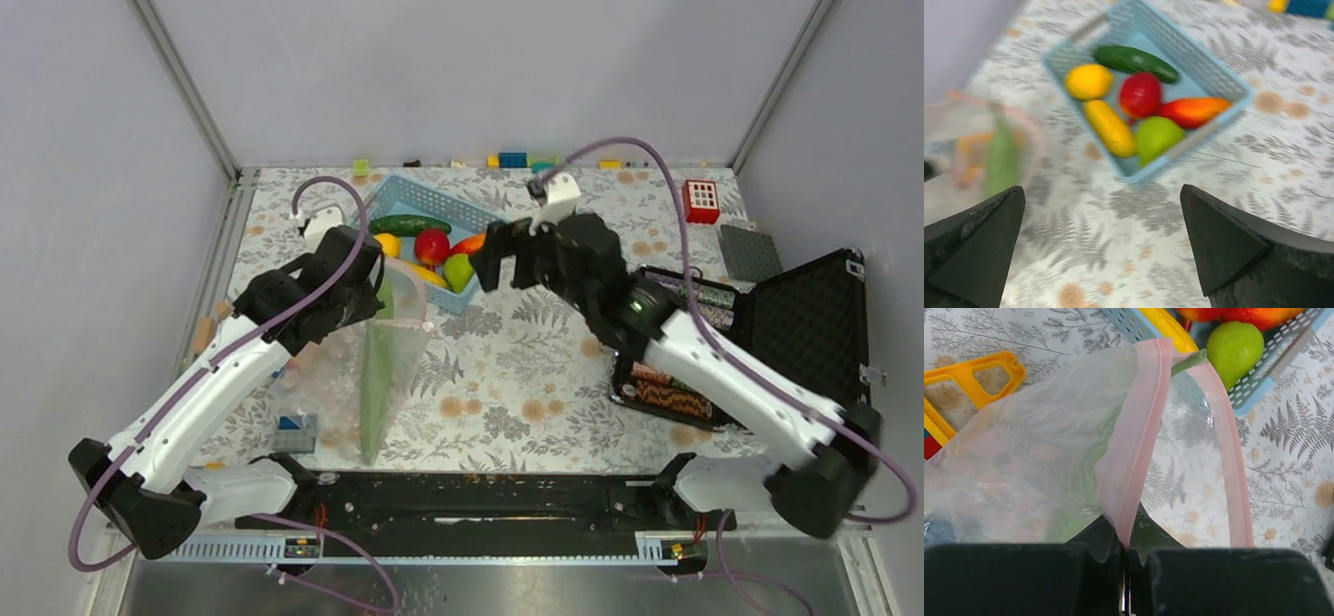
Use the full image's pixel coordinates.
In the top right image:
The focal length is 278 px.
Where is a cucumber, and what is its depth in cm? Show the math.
Location: (1136, 58)
Opposite edges: (1094, 50), (1178, 72)
Apparent size = √((1178 - 1094)² + (72 - 50)²) = 87 px
True size ≈ 16.2 cm
Distance from the camera = focal length × true size / apparent size = 278 × 16.2 / 87 = 51.8 cm
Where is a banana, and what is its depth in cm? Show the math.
Location: (1110, 128)
Opposite edges: (1091, 100), (1130, 156)
Apparent size = √((1130 - 1091)² + (156 - 100)²) = 68 px
True size ≈ 11.7 cm
Distance from the camera = focal length × true size / apparent size = 278 × 11.7 / 68 = 47.8 cm
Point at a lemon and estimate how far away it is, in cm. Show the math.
Location: (1088, 82)
Opposite edges: (1087, 64), (1089, 99)
Apparent size = √((1089 - 1087)² + (99 - 64)²) = 35 px
True size ≈ 6.1 cm
Distance from the camera = focal length × true size / apparent size = 278 × 6.1 / 35 = 48.5 cm
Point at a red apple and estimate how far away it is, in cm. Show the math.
Location: (1141, 94)
Opposite edges: (1140, 72), (1140, 118)
Apparent size = 118 - 72 = 46 px
True size ≈ 7.1 cm
Distance from the camera = focal length × true size / apparent size = 278 × 7.1 / 46 = 42.9 cm
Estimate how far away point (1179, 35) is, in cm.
43.3
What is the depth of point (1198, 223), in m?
0.123
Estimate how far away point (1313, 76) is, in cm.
42.9
